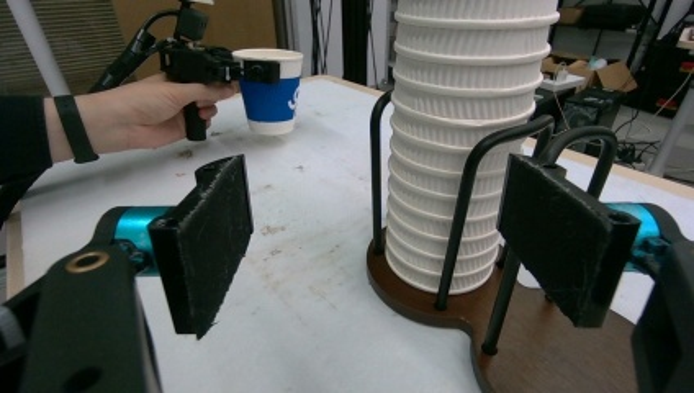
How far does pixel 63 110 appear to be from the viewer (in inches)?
12.66

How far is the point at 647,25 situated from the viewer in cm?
226.8

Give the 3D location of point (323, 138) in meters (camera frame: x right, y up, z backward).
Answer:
(-0.032, 0.078, -0.485)

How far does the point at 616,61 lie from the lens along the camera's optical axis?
2237 mm

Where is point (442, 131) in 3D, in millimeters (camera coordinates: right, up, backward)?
(48, 32, -178)

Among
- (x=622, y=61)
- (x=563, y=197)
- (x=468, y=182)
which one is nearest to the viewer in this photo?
(x=563, y=197)

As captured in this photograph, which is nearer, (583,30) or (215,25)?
(215,25)

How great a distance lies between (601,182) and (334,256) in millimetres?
183

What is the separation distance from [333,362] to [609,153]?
0.602 feet

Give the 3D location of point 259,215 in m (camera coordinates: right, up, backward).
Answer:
(-0.082, -0.018, -0.336)

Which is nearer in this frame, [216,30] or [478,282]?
[478,282]

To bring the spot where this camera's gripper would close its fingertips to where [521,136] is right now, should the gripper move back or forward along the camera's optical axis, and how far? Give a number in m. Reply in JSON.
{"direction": "forward", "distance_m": 0.058}

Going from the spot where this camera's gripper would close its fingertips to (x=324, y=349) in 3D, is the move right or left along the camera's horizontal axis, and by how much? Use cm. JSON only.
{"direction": "left", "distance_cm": 2.2}

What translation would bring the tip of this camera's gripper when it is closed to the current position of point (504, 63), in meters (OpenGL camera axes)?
(0.062, 0.066, -0.045)

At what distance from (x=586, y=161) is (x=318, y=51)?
3.847 feet

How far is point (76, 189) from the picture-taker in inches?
15.14

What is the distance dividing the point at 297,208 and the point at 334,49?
139.8 centimetres

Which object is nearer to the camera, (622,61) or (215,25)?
(215,25)

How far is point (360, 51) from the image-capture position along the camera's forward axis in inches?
60.58

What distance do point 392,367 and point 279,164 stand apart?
27.8 centimetres

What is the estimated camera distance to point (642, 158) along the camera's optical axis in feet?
5.602

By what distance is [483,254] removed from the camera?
0.223m

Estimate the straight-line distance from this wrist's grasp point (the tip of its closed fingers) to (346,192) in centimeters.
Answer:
25.3

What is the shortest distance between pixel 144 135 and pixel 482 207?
0.345 meters

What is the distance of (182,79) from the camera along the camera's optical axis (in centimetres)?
37.7

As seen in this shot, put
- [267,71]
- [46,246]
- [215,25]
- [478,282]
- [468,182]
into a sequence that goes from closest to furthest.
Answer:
[468,182] → [478,282] → [46,246] → [267,71] → [215,25]

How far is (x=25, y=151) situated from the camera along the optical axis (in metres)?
0.312
